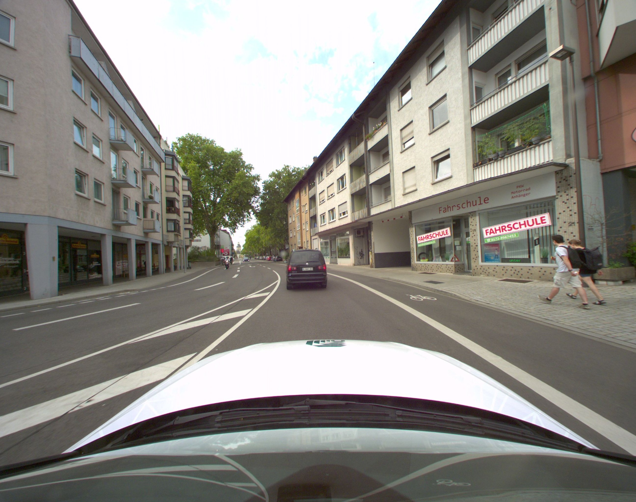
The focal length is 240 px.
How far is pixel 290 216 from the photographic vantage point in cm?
4809

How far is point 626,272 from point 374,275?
9852 millimetres

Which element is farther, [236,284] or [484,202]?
[236,284]

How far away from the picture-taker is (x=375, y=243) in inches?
756

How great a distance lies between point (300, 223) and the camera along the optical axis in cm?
3988

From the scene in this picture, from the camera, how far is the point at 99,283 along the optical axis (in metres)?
19.5

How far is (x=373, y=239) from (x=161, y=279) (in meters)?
19.0

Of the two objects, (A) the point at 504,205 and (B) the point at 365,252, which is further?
(B) the point at 365,252

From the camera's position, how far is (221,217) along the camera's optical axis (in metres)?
46.9

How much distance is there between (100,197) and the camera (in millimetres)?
15622

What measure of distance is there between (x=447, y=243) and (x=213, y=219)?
52.2m

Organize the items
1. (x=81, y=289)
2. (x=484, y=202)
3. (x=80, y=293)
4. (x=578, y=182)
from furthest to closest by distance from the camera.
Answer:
(x=81, y=289)
(x=80, y=293)
(x=484, y=202)
(x=578, y=182)

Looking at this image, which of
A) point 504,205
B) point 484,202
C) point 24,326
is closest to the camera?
point 24,326

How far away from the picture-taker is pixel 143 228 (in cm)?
2173

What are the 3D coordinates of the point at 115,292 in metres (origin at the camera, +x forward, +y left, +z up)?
(12.91, 11.22, -2.29)

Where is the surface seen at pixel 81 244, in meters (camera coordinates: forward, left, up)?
(21.25, 21.49, 0.50)

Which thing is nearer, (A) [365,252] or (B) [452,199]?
(B) [452,199]

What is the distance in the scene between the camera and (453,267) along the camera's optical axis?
12282 mm

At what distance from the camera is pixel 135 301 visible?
9.29 metres

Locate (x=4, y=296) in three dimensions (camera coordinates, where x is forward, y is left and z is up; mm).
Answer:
(12024, 16066, -2327)

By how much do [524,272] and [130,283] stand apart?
23709mm

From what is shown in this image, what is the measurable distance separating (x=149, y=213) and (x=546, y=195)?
95.9 feet

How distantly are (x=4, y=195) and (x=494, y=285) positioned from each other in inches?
779
